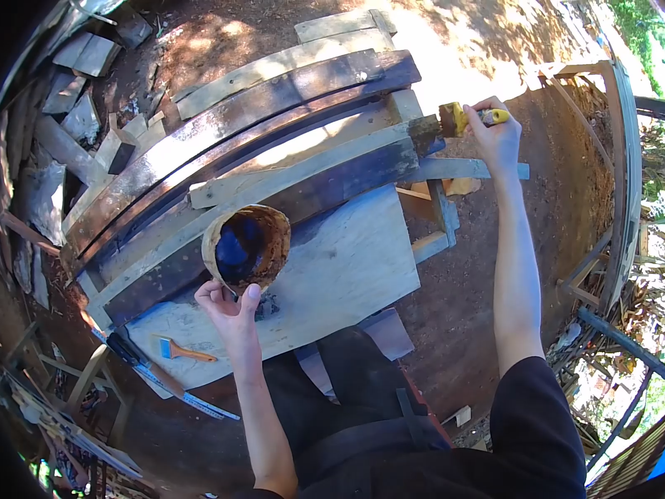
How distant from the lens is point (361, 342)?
0.603 m

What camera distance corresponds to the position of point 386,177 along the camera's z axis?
18.13 inches

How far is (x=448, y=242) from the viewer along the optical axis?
0.616 metres

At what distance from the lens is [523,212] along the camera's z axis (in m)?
0.314

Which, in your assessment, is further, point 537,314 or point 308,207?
point 308,207

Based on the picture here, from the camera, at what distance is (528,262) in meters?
0.311

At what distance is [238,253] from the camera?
412mm

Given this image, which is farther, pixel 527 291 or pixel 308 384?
pixel 308 384

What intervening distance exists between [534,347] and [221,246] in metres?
0.519

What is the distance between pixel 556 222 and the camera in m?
1.652

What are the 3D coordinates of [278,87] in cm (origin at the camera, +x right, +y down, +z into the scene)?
(-9.9, -27.8, 36.9)

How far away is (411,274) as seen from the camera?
0.594 metres

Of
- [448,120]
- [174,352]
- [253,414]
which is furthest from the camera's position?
[174,352]

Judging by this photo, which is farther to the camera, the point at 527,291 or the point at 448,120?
the point at 448,120

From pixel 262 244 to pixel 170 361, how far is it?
0.446 metres

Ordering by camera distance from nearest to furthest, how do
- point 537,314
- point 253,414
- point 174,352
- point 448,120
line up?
point 537,314 < point 253,414 < point 448,120 < point 174,352

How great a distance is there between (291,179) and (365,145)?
14.7 cm

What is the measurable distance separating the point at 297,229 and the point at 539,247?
2266mm

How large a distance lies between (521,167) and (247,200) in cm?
69.3

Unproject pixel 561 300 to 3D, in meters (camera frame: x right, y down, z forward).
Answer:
(2.629, 0.591, 2.019)

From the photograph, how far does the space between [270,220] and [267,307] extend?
0.583 ft

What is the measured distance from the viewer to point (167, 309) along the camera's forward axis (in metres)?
0.486

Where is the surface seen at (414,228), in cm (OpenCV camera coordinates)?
(43.9, -11.5, 131.5)
